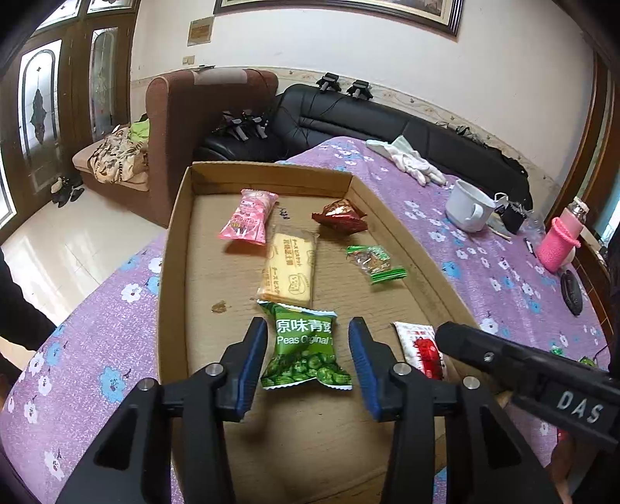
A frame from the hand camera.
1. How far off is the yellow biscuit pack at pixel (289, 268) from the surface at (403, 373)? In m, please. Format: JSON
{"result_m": 0.12}
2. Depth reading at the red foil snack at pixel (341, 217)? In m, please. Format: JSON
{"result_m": 0.22}
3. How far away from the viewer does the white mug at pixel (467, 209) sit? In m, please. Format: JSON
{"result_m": 0.31}
